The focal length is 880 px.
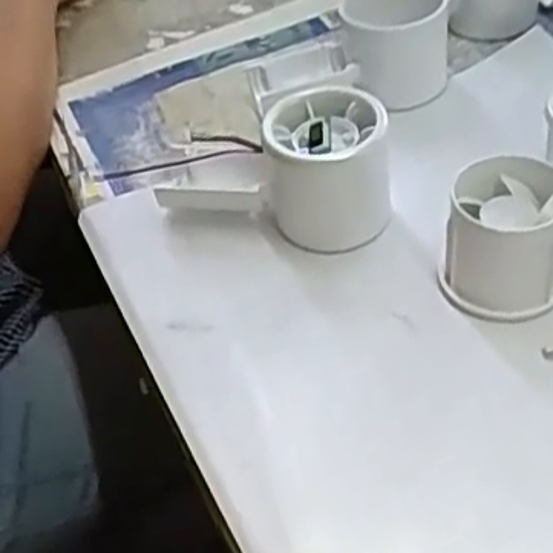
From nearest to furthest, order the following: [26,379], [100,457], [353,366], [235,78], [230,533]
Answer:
1. [230,533]
2. [353,366]
3. [235,78]
4. [26,379]
5. [100,457]

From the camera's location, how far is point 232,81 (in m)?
0.536

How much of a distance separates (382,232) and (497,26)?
0.190 m

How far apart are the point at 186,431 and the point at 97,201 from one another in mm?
159

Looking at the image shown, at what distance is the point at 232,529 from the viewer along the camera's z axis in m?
0.328

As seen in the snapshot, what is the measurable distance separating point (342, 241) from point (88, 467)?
0.288 metres

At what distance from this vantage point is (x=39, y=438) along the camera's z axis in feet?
1.983

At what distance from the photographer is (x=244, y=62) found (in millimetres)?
557

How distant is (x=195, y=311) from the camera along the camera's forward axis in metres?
0.415

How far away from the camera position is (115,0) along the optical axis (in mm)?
637

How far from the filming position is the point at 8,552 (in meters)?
0.597

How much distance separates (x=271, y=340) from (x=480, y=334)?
9.1cm

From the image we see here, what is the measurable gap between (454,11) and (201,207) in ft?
0.692

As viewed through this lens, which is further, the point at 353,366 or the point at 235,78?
the point at 235,78

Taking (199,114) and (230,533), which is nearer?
(230,533)

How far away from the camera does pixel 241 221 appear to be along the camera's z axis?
17.43 inches

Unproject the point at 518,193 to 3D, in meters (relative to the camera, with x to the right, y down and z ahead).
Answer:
(0.107, -0.037, 0.388)

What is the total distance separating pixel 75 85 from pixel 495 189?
28.8 centimetres

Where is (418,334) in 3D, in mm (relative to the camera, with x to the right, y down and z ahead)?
(62, 25, 379)

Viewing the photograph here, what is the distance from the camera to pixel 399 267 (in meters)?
0.412

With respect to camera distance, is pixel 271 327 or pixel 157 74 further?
pixel 157 74

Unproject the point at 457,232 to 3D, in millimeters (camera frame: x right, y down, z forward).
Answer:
(78, -19, 378)

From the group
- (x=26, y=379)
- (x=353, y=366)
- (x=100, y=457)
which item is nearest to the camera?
(x=353, y=366)
